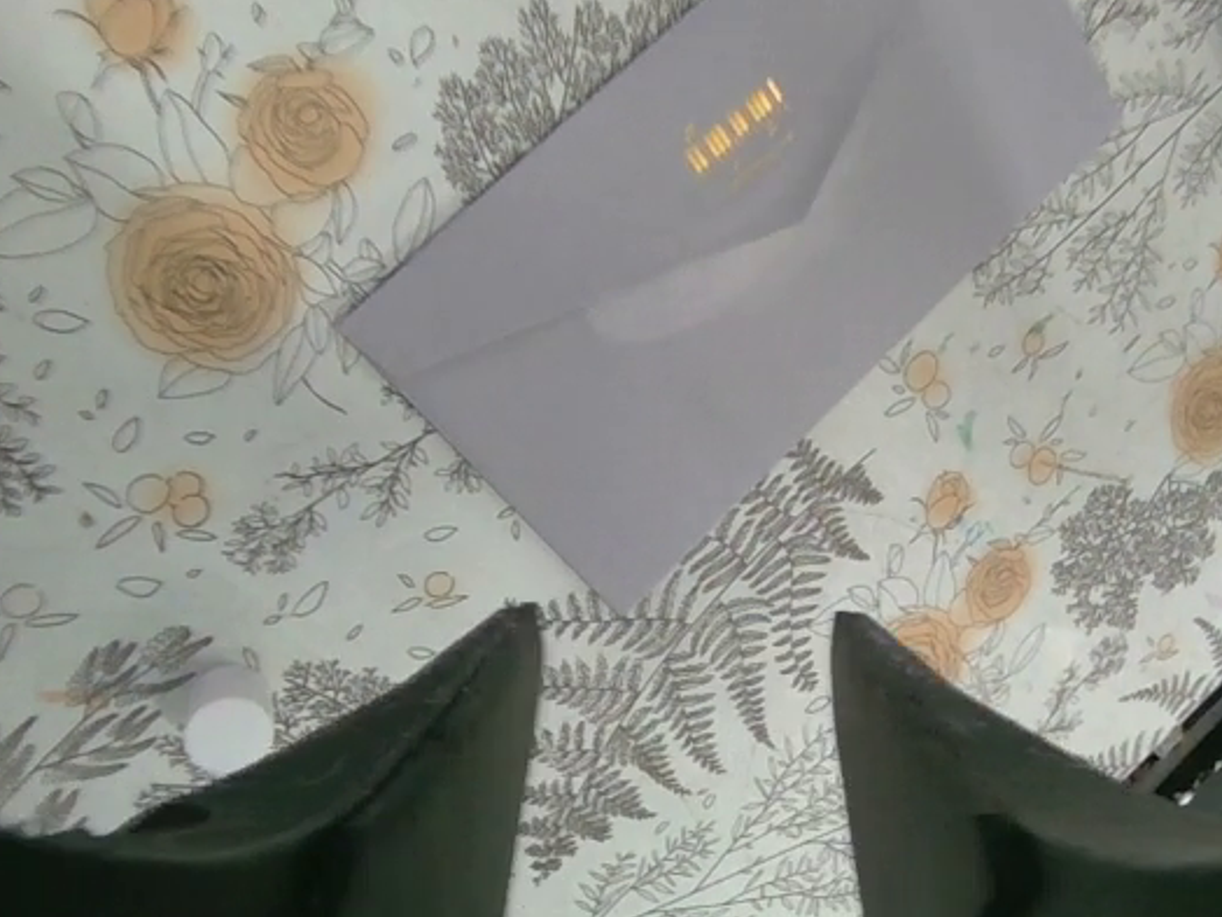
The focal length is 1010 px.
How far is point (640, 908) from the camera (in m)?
0.316
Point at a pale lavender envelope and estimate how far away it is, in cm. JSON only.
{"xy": [628, 327], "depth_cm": 26.3}
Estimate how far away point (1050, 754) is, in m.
0.092
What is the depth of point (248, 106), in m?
0.222
